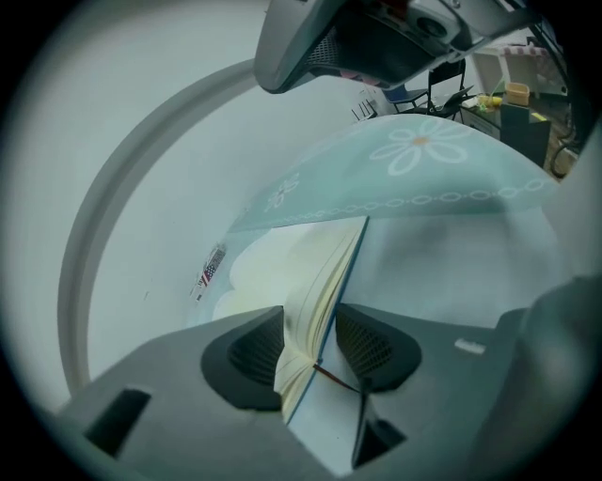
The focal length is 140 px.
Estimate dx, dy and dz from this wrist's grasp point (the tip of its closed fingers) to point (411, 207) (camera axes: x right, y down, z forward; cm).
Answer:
(10.0, -8.5, 1.0)

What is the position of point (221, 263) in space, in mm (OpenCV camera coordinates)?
(-299, 91, 473)

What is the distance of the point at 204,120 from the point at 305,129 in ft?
2.669

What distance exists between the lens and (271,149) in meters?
0.912

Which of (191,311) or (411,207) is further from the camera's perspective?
(191,311)

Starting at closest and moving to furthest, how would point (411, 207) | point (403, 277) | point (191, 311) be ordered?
point (403, 277) → point (411, 207) → point (191, 311)

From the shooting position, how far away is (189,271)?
66.6 centimetres

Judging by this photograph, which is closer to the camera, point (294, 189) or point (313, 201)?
point (313, 201)

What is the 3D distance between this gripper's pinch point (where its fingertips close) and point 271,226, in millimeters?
250

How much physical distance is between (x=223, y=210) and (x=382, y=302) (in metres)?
0.882

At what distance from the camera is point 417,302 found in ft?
0.257

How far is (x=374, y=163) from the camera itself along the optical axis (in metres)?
0.198

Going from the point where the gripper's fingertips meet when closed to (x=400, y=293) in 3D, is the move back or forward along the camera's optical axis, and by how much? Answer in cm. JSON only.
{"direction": "back", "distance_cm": 2.0}

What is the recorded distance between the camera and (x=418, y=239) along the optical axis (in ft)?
0.331

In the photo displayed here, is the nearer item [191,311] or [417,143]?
[417,143]

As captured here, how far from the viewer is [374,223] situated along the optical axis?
0.467 ft

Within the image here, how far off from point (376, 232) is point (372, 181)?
0.296 feet

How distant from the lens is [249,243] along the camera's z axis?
371 mm

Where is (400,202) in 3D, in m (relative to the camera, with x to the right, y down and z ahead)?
(0.104, -0.039, 0.133)

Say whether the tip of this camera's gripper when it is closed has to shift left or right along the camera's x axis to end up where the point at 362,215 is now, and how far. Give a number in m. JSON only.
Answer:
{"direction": "right", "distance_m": 0.062}

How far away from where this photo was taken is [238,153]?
0.777 meters

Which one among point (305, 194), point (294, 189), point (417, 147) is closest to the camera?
point (417, 147)

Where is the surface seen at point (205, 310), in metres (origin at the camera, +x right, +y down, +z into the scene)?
(-0.296, 0.218, 0.353)

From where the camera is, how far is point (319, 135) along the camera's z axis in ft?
3.874

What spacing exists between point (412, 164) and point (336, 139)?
32.0 centimetres

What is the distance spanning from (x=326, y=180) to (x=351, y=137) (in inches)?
6.95

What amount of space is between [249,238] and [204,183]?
0.583 m
